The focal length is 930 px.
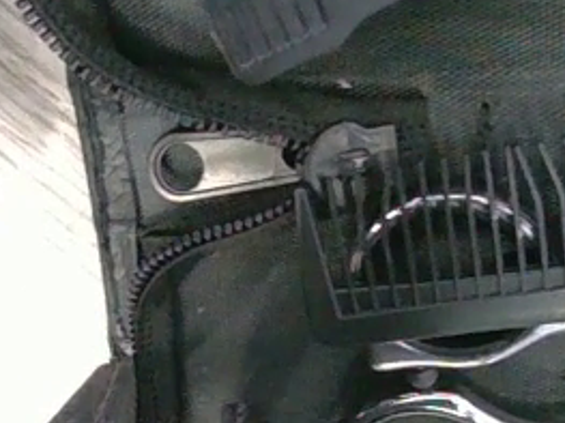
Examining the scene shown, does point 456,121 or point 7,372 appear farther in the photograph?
point 7,372

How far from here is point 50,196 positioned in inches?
5.82

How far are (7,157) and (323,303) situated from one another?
0.057 metres

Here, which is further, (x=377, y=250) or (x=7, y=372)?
(x=7, y=372)

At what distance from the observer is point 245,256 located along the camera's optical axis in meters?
0.137

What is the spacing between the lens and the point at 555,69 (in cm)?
12.1

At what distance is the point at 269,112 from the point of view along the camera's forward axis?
125 mm

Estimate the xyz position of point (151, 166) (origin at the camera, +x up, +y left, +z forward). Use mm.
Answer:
(6, 19, 133)

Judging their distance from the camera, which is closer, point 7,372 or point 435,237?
point 435,237

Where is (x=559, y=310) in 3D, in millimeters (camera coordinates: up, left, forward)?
(-13, -35, 123)

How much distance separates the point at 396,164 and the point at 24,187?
61 mm

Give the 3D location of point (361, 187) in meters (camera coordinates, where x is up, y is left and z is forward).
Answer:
(0.003, -0.010, 0.126)

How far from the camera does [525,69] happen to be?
0.121 meters

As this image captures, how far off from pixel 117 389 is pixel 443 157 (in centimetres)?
6.0

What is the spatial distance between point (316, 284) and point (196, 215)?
2.1cm

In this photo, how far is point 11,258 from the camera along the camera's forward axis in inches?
6.02

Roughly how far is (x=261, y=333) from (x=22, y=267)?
0.043m

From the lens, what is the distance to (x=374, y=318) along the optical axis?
0.413 feet

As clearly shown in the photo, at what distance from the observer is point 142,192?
13.6cm

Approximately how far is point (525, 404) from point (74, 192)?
0.076m

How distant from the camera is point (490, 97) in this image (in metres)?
0.123
